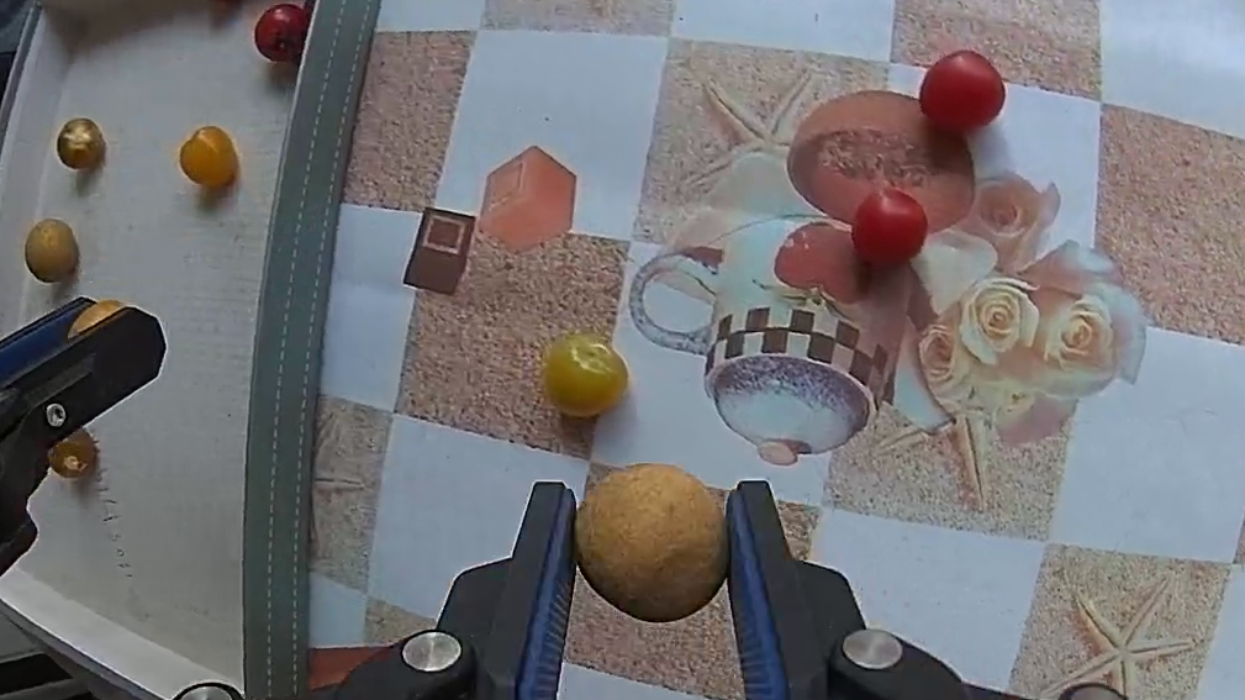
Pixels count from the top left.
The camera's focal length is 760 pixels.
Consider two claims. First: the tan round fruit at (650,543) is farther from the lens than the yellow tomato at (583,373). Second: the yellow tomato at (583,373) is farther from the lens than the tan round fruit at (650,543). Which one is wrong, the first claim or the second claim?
The first claim.

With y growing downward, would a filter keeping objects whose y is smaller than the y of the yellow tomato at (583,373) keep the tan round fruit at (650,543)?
No.

